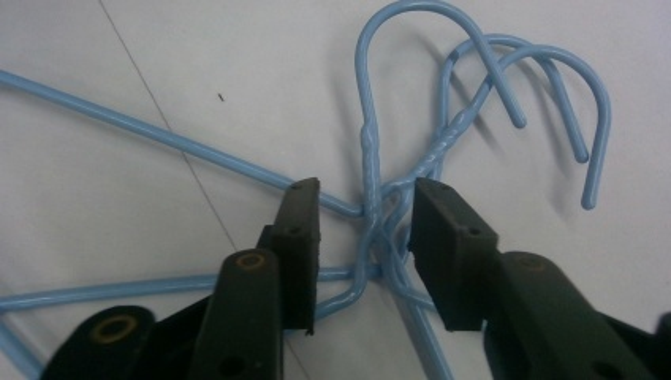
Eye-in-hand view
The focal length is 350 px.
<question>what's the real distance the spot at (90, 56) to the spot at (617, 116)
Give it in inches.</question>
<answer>8.1 in.</answer>
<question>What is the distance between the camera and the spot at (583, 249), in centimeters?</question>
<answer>13.0 cm.</answer>
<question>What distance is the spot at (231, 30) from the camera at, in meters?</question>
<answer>0.129 m.</answer>
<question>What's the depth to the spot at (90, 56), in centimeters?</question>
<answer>12.2 cm.</answer>
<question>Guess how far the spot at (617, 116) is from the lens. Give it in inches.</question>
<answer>5.6 in.</answer>
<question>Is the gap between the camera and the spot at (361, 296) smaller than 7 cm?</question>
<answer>No.</answer>
